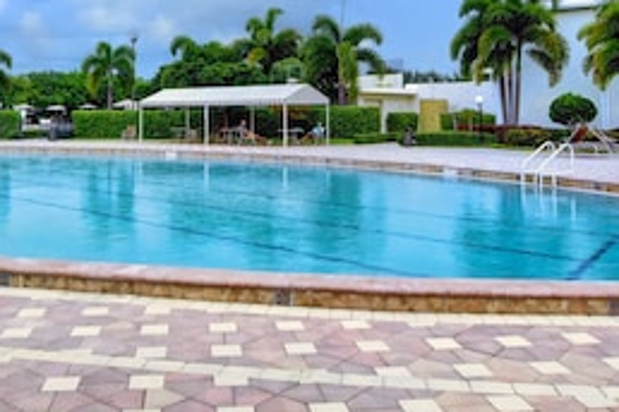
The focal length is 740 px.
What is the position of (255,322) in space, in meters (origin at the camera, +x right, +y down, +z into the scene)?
(-0.34, 0.67, 4.55)

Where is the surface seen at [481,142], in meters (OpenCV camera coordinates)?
(5.81, -2.28, 25.82)

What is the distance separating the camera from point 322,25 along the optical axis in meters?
29.0

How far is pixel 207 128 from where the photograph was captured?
2580 centimetres

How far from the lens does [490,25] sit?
24.9 m

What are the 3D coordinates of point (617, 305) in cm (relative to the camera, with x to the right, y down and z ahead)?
(188, 57, 488)

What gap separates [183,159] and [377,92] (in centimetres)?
1353

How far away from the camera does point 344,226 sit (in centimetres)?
1059

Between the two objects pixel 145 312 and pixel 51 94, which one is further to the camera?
pixel 51 94

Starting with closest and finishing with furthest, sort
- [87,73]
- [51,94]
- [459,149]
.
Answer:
[459,149], [87,73], [51,94]

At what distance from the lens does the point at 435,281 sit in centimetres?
506

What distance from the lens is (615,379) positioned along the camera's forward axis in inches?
147

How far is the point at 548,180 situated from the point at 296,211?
575 centimetres

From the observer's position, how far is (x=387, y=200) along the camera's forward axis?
43.4 feet

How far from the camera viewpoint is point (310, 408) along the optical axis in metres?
3.25

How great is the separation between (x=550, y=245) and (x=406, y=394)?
637 centimetres

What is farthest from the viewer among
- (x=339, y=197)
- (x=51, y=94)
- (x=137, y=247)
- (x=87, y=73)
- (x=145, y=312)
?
(x=51, y=94)

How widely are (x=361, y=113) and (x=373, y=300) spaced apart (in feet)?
75.6

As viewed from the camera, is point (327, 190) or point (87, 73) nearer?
point (327, 190)

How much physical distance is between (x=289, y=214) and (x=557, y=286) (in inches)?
272

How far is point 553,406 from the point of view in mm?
3368

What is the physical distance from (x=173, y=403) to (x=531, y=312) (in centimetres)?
254
